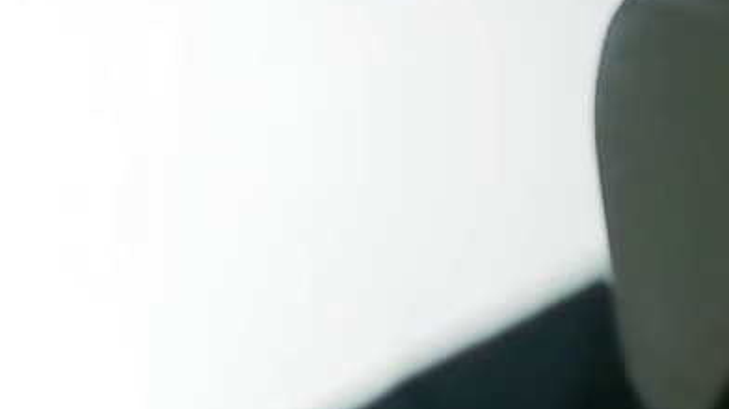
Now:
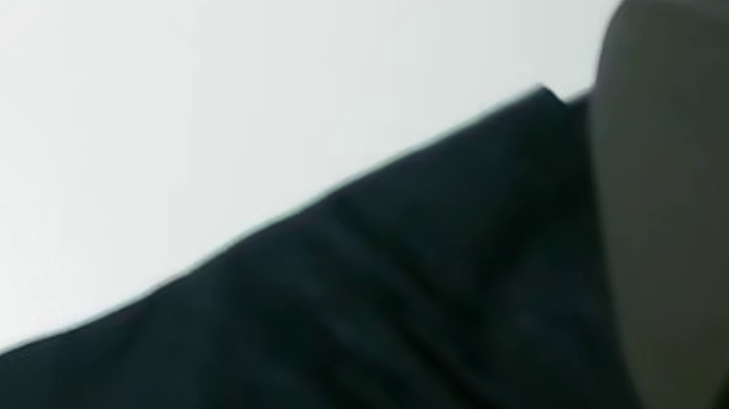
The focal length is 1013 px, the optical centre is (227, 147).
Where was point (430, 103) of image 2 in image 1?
[497, 285]
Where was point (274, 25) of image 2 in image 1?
[335, 196]
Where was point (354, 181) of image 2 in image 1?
[424, 370]
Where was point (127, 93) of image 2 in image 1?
[191, 266]
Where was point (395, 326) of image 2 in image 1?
out of view
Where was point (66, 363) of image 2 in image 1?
out of view
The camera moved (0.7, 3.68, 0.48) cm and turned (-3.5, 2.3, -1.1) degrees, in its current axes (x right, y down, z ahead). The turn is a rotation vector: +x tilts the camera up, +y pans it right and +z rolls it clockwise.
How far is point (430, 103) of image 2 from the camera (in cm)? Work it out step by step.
Match in image 1: (497, 285)
Lens distortion: small
Without the rotation = (497, 285) rotated by (3.5, -2.3, 1.1) degrees = (450, 226)
Disparity in y = 226 - 103 = 123 px
Pixels from centre = 226 - 147 = 79 px
Depth = (focal length · move down - pixels from centre · move ahead) / disparity = (1013 · 3.68 - 79 · 0.48) / 123 = (3727.84 - 37.92) / 123 = 3689.92 / 123 = 30.0 cm
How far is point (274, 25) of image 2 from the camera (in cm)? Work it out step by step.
Match in image 1: (335, 196)
Lens distortion: small
Without the rotation = (335, 196) rotated by (3.5, -2.3, 1.1) degrees = (294, 136)
Disparity in y = 136 - 25 = 111 px
Pixels from centre = 136 - 147 = -11 px
Depth = (focal length · move down - pixels from centre · move ahead) / disparity = (1013 · 3.68 - (-11) · 0.48) / 111 = (3727.84 - (-5.28)) / 111 = 3733.12 / 111 = 33.6 cm
